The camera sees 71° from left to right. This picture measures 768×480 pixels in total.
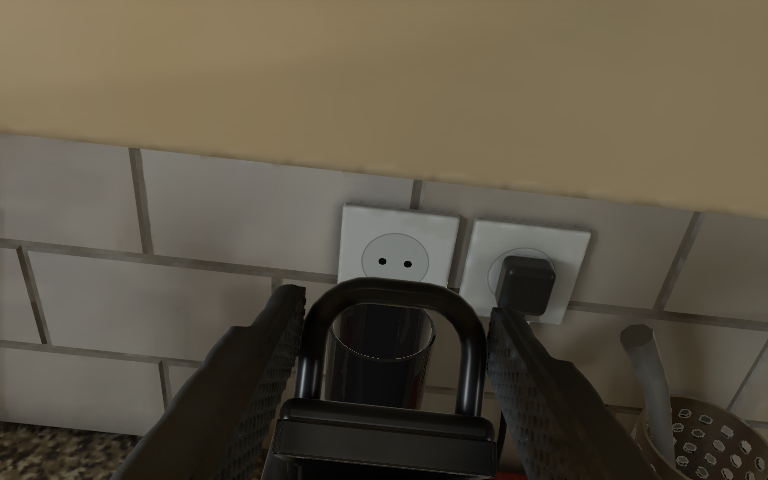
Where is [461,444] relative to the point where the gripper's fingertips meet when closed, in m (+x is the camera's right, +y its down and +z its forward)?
(0.022, 0.036, -0.025)

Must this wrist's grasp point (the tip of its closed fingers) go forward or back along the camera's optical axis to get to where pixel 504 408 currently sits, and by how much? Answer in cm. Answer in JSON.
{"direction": "back", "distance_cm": 3.5}

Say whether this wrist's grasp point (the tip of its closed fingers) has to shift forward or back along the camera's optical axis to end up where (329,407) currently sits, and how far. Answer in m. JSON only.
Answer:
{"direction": "back", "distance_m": 0.022}

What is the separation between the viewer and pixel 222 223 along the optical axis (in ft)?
1.31

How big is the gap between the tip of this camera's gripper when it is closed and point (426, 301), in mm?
18

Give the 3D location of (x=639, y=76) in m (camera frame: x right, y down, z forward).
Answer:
(0.023, -0.015, 0.049)

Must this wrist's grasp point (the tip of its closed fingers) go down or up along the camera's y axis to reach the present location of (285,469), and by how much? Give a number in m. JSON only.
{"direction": "down", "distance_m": 0.095}

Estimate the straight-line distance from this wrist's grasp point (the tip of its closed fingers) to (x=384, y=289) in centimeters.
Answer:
1.9

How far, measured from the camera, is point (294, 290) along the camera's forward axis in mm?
196

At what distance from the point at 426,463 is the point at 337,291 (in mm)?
66

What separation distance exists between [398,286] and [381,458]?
0.192 ft

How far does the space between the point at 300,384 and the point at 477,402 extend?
6.4 cm

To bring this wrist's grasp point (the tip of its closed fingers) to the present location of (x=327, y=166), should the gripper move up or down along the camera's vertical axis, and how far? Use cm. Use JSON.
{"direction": "up", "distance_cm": 4.0}

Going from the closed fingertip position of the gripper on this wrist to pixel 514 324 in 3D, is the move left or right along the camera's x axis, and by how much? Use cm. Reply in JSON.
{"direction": "right", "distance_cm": 4.0}

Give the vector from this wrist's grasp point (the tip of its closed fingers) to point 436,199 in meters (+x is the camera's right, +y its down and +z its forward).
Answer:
(0.033, -0.062, 0.176)

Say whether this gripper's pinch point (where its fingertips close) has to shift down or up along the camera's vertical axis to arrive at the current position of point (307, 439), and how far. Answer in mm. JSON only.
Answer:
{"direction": "down", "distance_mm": 34}

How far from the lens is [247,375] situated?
130 millimetres

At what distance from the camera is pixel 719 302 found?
1.362ft

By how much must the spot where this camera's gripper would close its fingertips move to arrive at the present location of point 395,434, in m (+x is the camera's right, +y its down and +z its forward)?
(-0.001, 0.033, -0.025)

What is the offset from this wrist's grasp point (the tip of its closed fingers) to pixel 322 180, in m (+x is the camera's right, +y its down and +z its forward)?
(-0.048, -0.075, 0.173)
